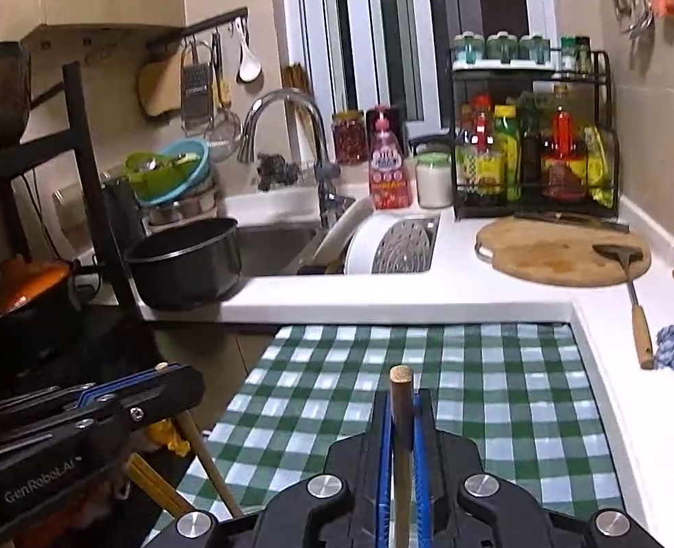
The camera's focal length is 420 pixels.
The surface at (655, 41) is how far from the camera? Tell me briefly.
Seen from the camera, the surface at (655, 41) lies at a depth of 52.9 cm.
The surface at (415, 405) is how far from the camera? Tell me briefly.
Seen from the camera, the surface at (415, 405) lies at a depth of 11.0 cm.
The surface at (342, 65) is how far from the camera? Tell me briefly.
Seen from the camera, the surface at (342, 65) lies at a depth of 117.6 cm.
